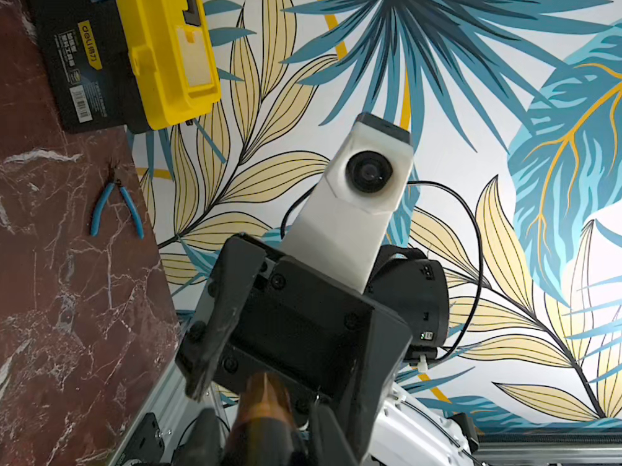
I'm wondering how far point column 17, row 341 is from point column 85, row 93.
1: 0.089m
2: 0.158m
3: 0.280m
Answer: 3: 0.280m
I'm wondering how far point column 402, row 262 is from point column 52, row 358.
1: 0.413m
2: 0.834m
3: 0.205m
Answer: 1: 0.413m
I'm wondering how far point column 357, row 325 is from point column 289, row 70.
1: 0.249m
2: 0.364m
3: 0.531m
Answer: 3: 0.531m
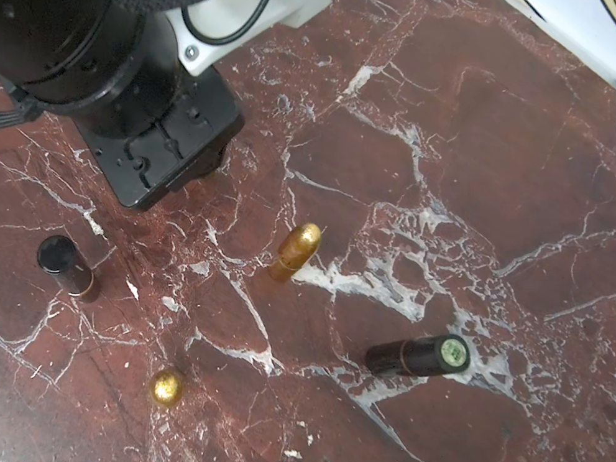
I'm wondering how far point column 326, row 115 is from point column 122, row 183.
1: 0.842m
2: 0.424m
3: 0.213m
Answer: 3: 0.213m
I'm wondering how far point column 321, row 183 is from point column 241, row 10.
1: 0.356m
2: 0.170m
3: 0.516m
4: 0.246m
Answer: 2: 0.170m
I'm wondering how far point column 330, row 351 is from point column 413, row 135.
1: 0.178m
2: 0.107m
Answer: 1: 0.178m
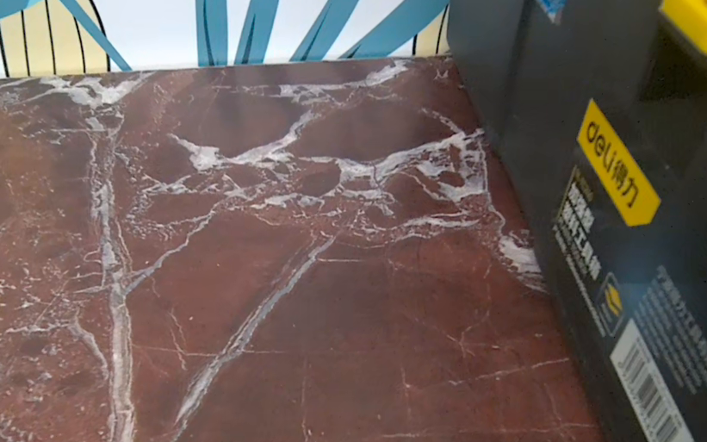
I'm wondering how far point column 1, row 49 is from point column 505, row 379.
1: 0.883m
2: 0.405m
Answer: 2: 0.405m
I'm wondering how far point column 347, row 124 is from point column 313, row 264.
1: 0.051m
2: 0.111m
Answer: 2: 0.111m
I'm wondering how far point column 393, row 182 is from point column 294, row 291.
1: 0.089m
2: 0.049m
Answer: 1: 0.089m
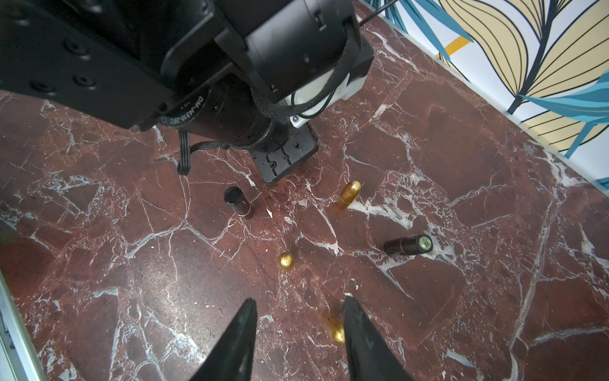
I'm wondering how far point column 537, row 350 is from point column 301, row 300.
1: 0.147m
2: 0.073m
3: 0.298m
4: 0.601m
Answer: 3: 0.298m
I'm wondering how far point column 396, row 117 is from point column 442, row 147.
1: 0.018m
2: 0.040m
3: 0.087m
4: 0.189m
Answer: 3: 0.087m
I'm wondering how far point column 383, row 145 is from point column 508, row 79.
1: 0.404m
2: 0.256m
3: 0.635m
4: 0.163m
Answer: 2: 0.256m
